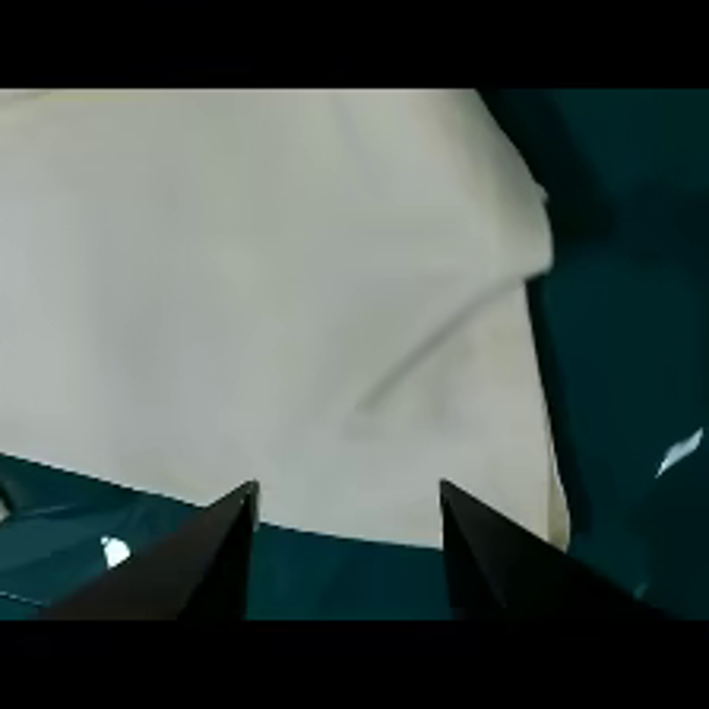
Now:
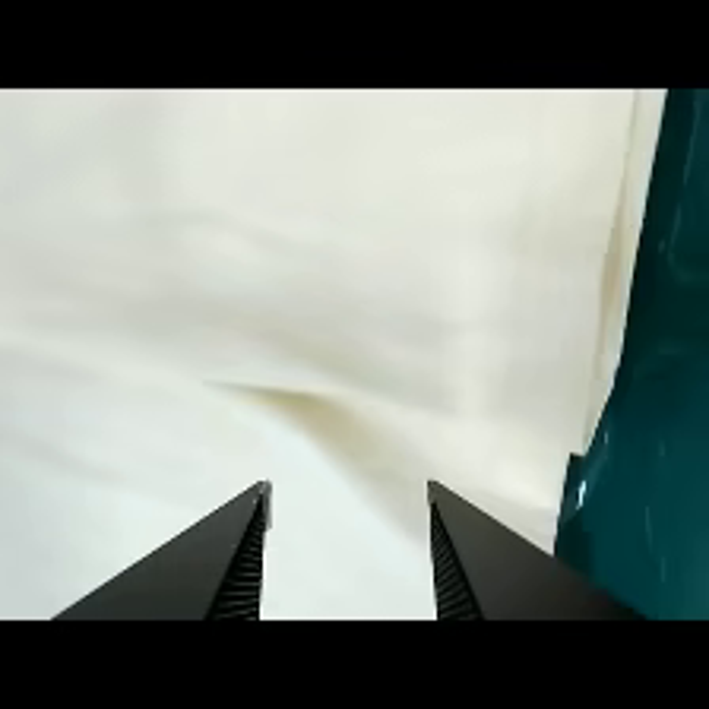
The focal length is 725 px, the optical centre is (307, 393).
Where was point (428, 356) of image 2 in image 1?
out of view
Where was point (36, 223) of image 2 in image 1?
out of view
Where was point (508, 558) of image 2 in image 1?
on the gripper
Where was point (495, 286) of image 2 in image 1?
out of view
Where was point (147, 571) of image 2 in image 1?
on the gripper
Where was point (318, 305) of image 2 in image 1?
out of view
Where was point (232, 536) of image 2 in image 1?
on the gripper
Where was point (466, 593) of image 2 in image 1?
on the gripper
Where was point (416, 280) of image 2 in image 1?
out of view
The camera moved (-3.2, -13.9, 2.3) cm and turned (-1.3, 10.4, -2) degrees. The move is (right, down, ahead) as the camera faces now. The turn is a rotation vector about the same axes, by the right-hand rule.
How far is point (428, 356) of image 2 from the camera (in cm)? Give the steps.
Same point in image 1: out of view, so can't triangulate
Depth by eye ≈ 22.6 cm
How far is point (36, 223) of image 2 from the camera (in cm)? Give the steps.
Same point in image 1: out of view, so can't triangulate
Depth by eye ≈ 25.0 cm
